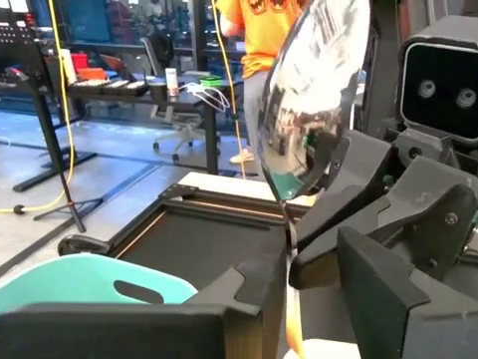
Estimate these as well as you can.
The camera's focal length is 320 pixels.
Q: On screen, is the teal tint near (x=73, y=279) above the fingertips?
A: No.
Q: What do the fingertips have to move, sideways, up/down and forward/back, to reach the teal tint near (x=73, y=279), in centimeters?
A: 22.3 centimetres to the left, 14.9 centimetres down and 17.5 centimetres forward from the fingertips.
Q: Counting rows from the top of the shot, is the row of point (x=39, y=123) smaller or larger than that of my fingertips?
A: The row number is smaller for point (x=39, y=123).
